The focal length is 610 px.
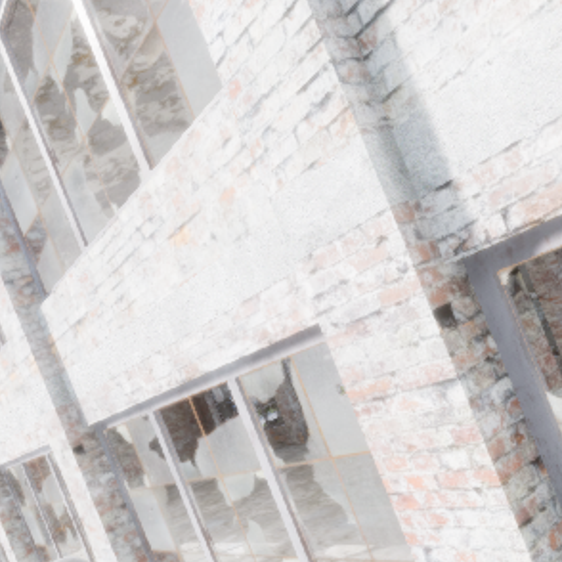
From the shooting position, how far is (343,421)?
17.9m

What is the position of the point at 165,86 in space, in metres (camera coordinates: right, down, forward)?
(-1.59, -2.49, 8.60)

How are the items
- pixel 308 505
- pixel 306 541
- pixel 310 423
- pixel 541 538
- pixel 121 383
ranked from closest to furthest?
pixel 541 538 < pixel 306 541 < pixel 121 383 < pixel 308 505 < pixel 310 423

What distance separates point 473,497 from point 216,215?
6.81 feet

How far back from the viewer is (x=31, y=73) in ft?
22.7

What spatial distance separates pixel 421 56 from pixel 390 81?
0.15m

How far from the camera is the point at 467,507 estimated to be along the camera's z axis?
2582 millimetres

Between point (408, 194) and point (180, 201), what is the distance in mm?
1671

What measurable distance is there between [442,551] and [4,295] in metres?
5.02

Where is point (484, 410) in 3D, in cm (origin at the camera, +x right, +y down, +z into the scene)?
(81, 54, 254)

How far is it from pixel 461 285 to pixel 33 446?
638cm

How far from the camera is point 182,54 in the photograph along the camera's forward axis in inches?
317

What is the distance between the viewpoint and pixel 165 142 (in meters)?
10.2

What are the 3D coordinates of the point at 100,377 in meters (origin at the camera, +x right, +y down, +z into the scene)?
(-1.65, 0.88, 5.35)

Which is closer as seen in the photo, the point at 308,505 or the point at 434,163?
the point at 434,163

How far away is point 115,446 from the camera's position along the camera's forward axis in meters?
6.08

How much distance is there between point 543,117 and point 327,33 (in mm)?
904

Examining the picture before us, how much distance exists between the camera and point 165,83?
851cm

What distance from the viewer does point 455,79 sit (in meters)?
2.54

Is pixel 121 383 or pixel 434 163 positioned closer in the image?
pixel 434 163

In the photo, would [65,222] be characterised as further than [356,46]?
Yes

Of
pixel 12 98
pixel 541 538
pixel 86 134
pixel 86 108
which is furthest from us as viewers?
pixel 86 134

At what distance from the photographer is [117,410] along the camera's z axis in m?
5.25
